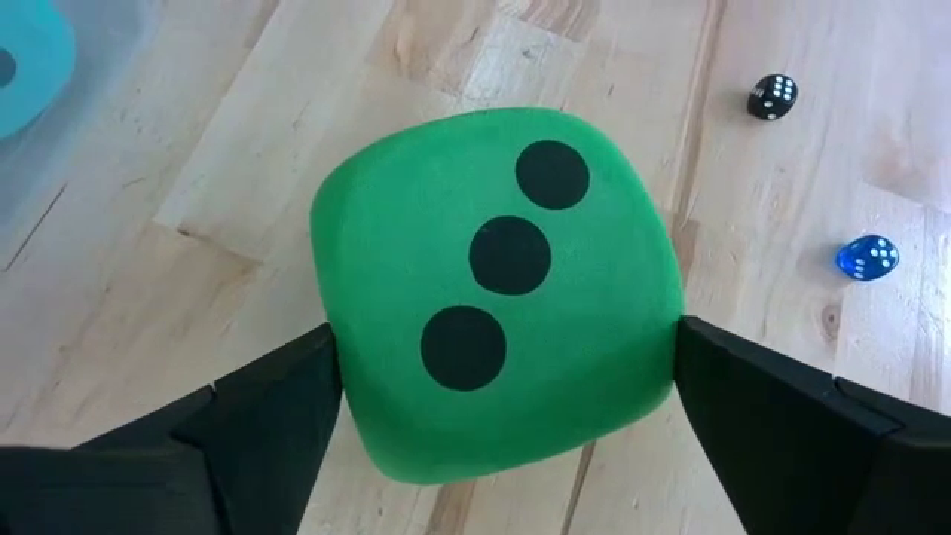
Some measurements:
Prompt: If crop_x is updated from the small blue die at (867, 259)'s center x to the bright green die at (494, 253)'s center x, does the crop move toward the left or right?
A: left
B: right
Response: A

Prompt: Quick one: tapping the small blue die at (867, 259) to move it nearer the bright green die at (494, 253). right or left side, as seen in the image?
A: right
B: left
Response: A

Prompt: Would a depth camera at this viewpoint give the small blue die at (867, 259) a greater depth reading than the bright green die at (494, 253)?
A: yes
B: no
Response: A

